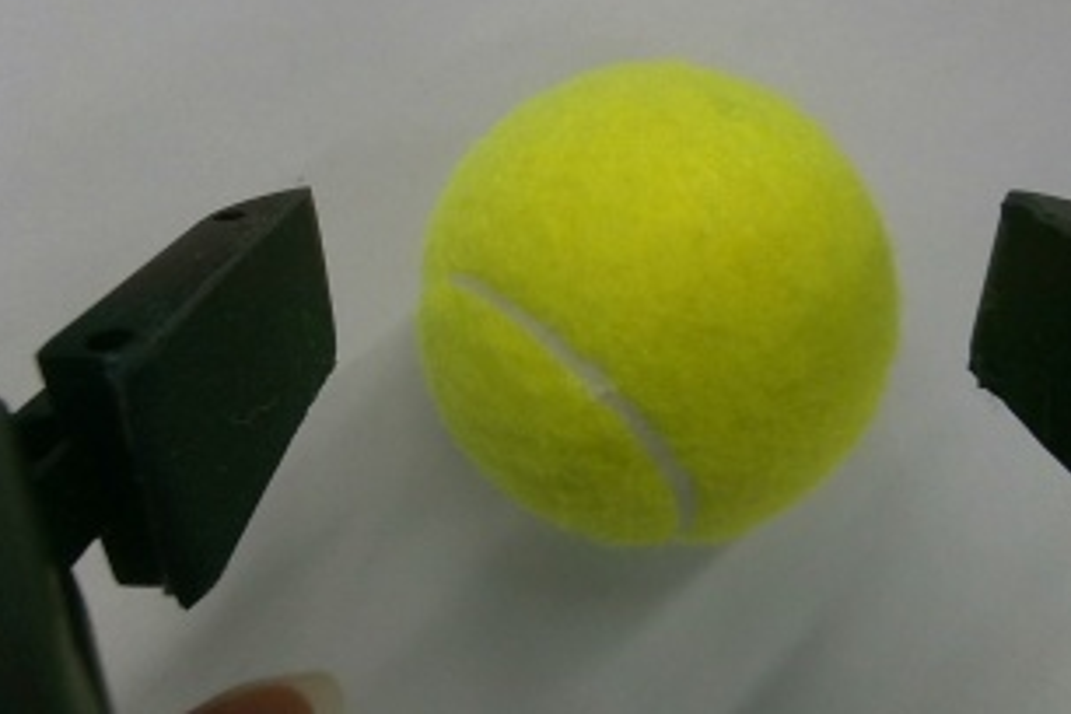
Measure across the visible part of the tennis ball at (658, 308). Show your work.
Real size ~ 5.9 cm
Edges: (486, 136), (825, 475)
Apparent size = sqrt((825 - 486)**2 + (475 - 136)**2) = 479 px
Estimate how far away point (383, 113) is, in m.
0.143
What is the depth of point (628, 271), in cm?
7.9
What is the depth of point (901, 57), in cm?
16.4
